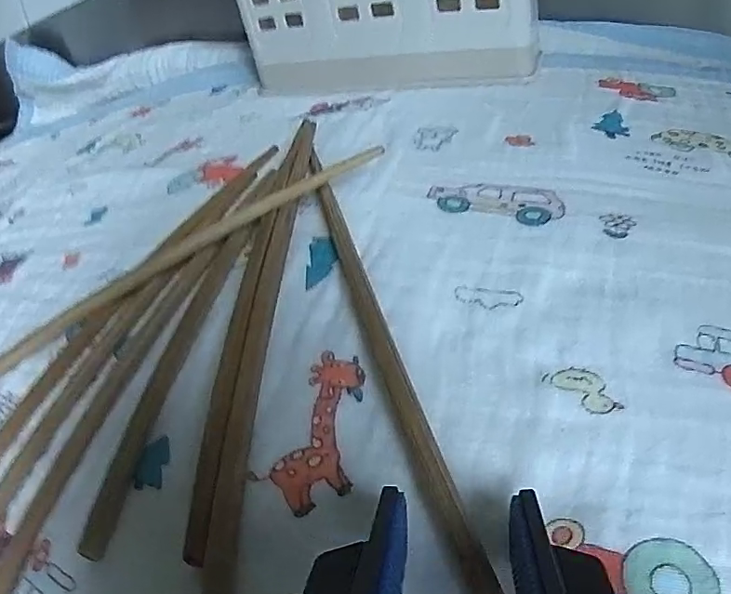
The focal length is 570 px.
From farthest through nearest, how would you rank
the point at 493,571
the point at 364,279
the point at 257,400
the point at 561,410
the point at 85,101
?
the point at 85,101 > the point at 364,279 > the point at 257,400 > the point at 561,410 > the point at 493,571

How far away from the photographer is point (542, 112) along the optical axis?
0.28m

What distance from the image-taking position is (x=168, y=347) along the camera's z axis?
0.640 feet

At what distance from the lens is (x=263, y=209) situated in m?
0.24

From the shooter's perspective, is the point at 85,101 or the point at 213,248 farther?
the point at 85,101

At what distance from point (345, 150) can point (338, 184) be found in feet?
0.12

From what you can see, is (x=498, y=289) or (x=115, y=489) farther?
(x=498, y=289)

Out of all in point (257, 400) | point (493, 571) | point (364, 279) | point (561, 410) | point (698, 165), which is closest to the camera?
point (493, 571)

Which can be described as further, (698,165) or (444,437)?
(698,165)

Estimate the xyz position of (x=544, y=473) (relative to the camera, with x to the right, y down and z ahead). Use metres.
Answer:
(0.043, 0.043, 0.129)

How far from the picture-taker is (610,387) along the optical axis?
0.471ft

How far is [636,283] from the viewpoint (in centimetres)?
17.1

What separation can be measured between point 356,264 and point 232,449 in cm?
8.1

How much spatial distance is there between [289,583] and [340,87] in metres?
0.31

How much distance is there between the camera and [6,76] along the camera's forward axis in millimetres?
581

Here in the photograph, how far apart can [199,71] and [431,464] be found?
43.1cm

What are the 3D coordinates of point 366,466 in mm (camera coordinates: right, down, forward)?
(0, 43, 143)

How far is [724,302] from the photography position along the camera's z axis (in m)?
0.16

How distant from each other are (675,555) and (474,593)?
47mm

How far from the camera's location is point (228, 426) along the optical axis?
15.9cm

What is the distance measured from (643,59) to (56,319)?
1.223 feet

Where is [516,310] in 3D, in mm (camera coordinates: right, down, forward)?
(47, 4, 174)

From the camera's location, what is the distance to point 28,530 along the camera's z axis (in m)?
0.15
